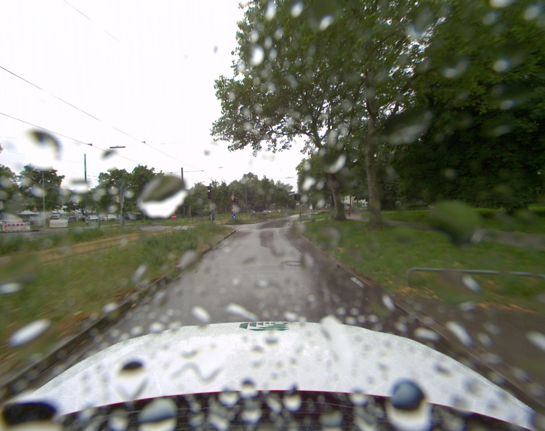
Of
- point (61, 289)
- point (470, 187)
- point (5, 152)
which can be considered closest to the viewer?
point (61, 289)

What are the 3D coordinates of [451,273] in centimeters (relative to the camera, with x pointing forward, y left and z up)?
(596, -343, -109)

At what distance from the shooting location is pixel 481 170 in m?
18.4

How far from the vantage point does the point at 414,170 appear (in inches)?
841

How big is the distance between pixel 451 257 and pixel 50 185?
4643cm

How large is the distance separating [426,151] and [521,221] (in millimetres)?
7854

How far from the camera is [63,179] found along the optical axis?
132 feet

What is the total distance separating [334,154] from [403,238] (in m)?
16.3

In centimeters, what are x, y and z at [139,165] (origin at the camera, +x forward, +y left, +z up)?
(5743, 2634, 978)

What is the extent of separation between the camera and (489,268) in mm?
6168

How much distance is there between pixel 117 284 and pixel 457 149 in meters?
21.0

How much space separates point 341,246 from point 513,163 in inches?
497

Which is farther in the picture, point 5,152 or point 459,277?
point 5,152

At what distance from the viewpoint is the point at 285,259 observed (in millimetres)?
9553

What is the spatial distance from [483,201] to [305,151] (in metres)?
11.5

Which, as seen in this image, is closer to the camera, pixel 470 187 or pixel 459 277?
pixel 459 277

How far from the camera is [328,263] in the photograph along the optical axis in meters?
8.90

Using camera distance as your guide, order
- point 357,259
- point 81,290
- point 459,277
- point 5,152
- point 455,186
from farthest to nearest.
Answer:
point 5,152
point 455,186
point 357,259
point 459,277
point 81,290

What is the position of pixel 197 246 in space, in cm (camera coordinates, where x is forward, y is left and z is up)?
(1012, 259, -105)

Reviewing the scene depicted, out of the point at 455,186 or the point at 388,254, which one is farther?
the point at 455,186

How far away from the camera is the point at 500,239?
10.4m

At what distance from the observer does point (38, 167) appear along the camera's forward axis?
1514 inches

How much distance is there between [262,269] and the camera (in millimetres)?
7958
